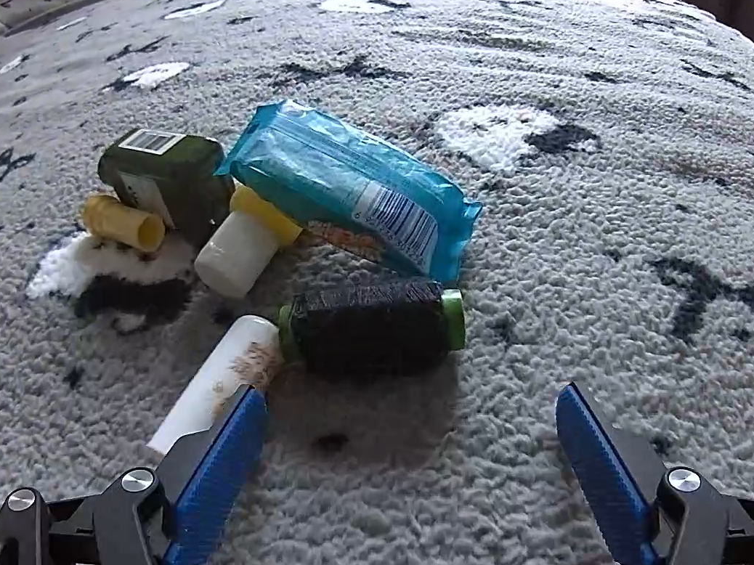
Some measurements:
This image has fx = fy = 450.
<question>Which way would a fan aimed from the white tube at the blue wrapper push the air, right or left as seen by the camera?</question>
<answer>right</answer>
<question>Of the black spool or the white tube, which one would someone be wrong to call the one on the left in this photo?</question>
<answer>the black spool</answer>
